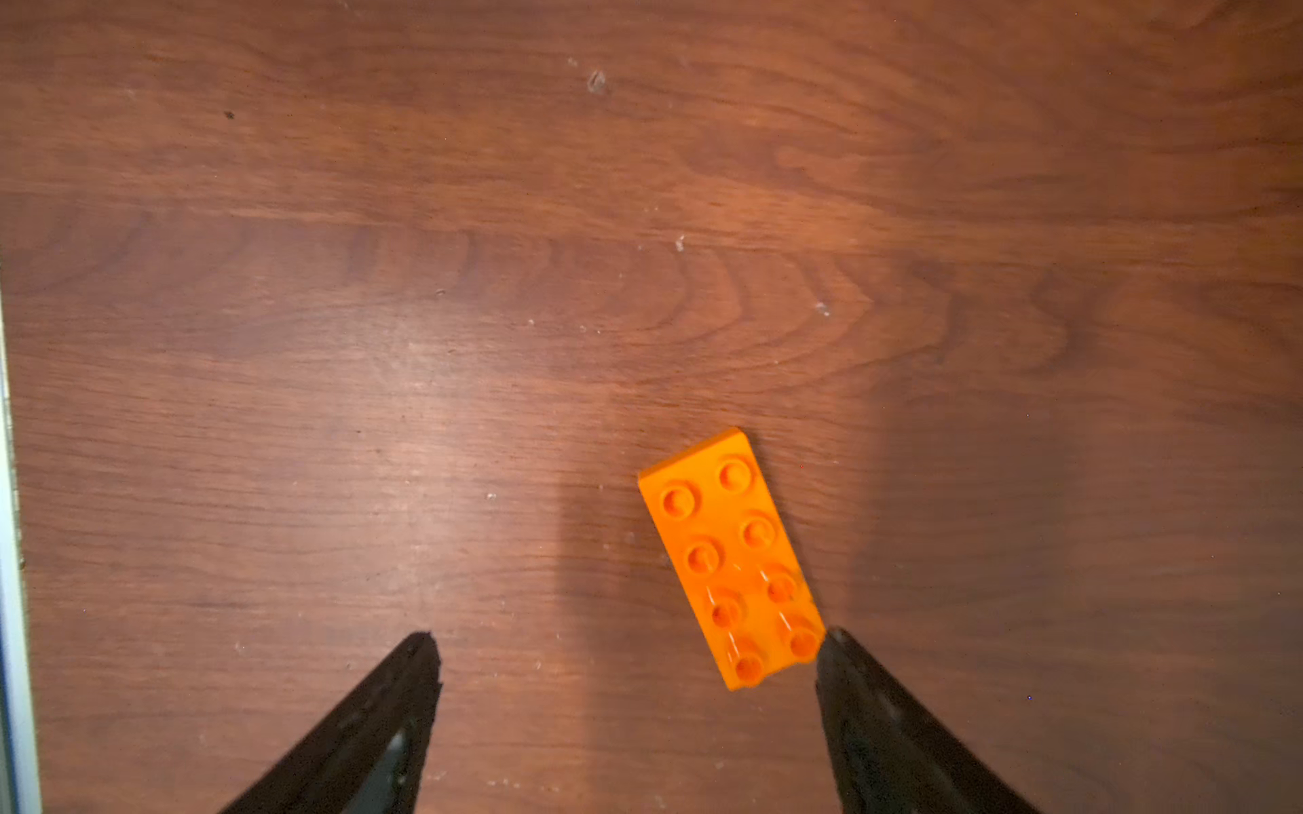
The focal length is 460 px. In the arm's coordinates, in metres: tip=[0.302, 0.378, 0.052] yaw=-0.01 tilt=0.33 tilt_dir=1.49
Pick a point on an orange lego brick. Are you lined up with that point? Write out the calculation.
Orange lego brick: pixel (708, 498)
Going straight down, the gripper lands at: (629, 557)
Gap right in the picture: about 0.021 m
Gap up in the picture: about 0.020 m
Picture right, in the arm's axes = (cos(yaw), sin(yaw)) = (cos(-0.01), sin(-0.01)) = (1.000, -0.010)
Picture up, in the arm's axes = (-sin(yaw), cos(yaw)) = (0.010, 1.000)
Move = gap right * picture right + gap up * picture up = 0.021 * (1.000, -0.010) + 0.020 * (0.010, 1.000) = (0.021, 0.020) m
Target = tip + move = (0.302, 0.378) + (0.021, 0.020) = (0.323, 0.398) m
Length of the move = sqrt(0.021^2 + 0.020^2) = 0.029 m
Lined up (within 0.02 m)? 0.029 >= 0.02, so no
